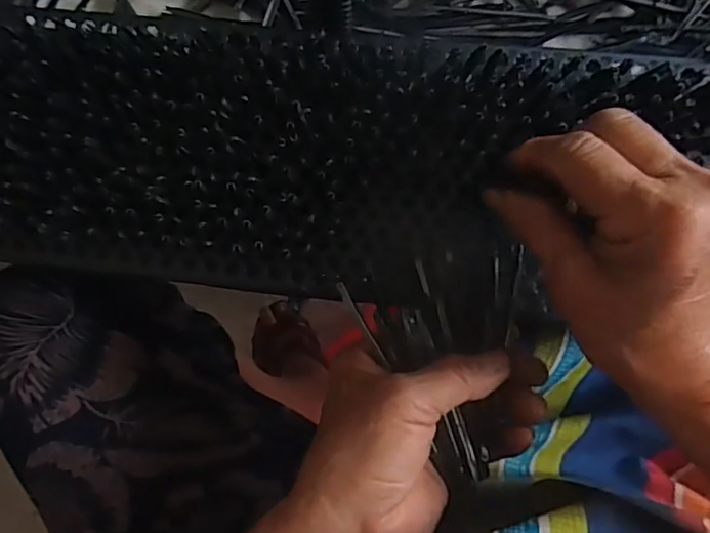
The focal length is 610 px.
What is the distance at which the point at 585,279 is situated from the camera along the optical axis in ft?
0.78

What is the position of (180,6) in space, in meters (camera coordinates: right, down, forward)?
(-0.118, -0.174, 0.391)

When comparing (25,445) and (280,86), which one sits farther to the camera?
(25,445)

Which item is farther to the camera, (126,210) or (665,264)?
(126,210)

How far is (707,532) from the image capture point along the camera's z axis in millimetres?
332

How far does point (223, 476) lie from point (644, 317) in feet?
0.91

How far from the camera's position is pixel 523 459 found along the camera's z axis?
1.289ft

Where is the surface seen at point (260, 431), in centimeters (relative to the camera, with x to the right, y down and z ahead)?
(-6.6, 11.1, 42.0)

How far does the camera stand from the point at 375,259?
0.32 m

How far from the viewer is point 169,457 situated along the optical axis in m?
0.38

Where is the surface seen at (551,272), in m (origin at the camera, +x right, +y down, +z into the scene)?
(0.076, 0.001, 0.248)

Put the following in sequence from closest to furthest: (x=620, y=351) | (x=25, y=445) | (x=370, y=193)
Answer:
(x=620, y=351) → (x=370, y=193) → (x=25, y=445)

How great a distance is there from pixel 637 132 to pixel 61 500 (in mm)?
370

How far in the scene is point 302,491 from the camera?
261 mm

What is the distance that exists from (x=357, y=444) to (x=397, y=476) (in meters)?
0.02

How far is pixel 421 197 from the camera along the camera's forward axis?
1.049ft

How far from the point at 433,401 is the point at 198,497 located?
0.20 m

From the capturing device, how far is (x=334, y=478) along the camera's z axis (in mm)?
255

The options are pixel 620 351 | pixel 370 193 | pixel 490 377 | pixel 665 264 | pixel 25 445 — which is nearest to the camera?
pixel 665 264

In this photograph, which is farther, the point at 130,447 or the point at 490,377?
the point at 130,447

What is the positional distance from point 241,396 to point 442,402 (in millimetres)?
199

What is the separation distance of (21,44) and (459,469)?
296mm

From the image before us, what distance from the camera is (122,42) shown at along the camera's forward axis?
11.29 inches
